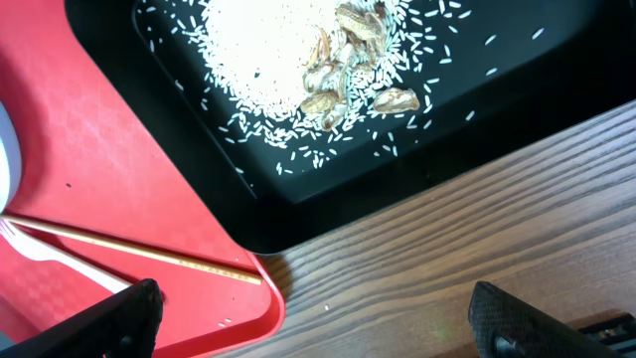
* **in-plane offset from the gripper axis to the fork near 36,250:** left by 252 millimeters, down by 107 millimeters
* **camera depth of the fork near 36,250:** 287 millimeters
